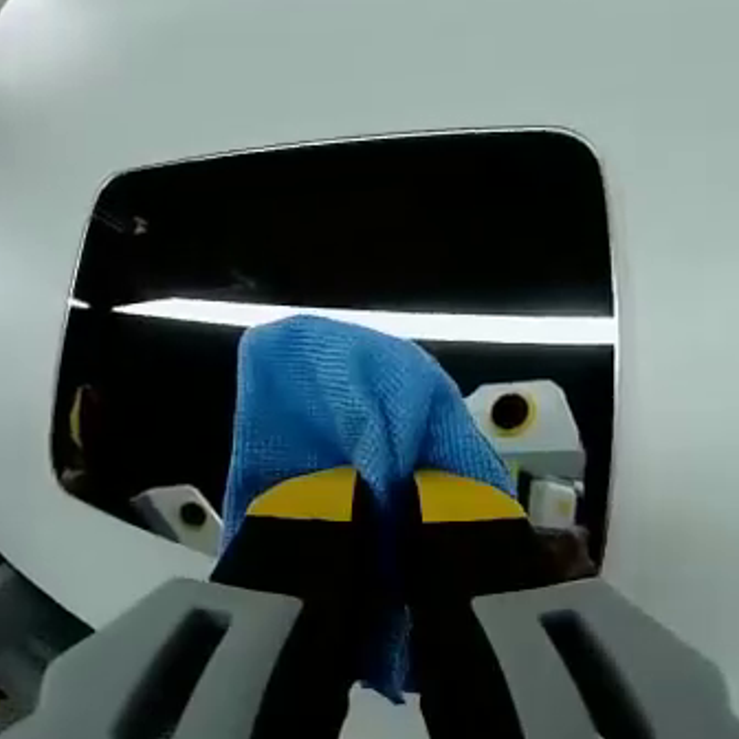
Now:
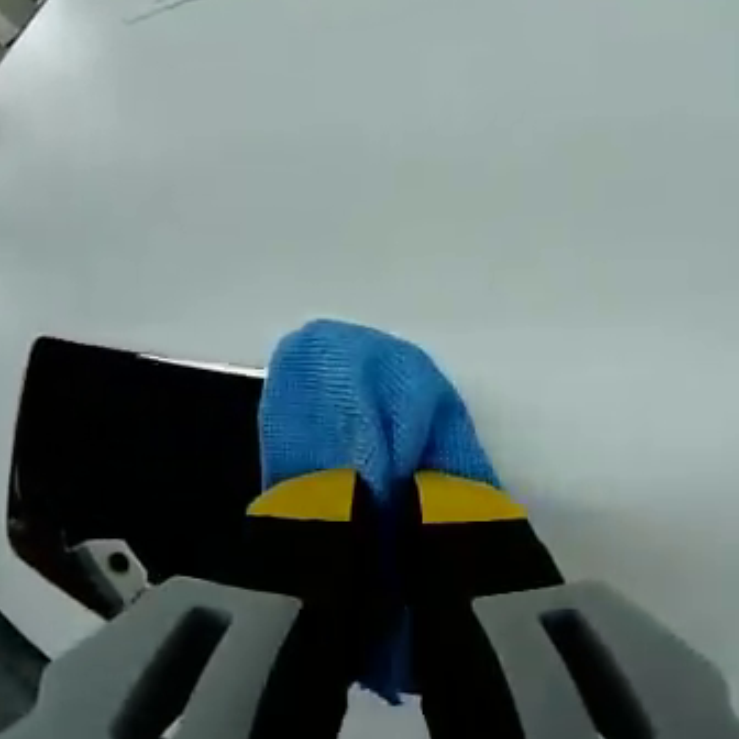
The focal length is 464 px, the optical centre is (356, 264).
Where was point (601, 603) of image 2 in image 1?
on the gripper
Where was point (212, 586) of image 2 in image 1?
on the gripper
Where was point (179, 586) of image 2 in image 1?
on the gripper
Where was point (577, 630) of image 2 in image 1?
on the gripper
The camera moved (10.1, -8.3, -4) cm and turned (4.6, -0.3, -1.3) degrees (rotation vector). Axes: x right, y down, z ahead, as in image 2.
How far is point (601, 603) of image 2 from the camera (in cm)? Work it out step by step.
In image 1: it moves with the camera, so can't triangulate
Depth by eye ≈ 5.0 cm
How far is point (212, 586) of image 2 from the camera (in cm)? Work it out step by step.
In image 1: it moves with the camera, so can't triangulate
Depth by eye ≈ 5.6 cm
